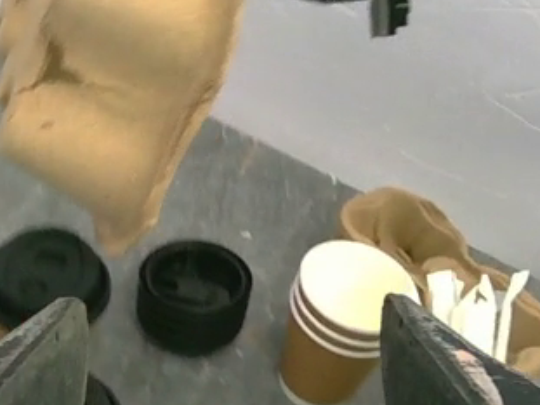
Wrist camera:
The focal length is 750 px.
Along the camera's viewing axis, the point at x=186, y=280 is 61 centimetres out.
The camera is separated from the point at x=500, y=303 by 43 centimetres.
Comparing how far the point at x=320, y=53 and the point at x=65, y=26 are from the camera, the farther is the point at x=320, y=53.
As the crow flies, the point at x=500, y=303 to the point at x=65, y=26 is 31 centimetres.
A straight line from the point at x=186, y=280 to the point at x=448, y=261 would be 23 centimetres long.
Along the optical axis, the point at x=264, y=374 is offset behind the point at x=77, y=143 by 40 centimetres.
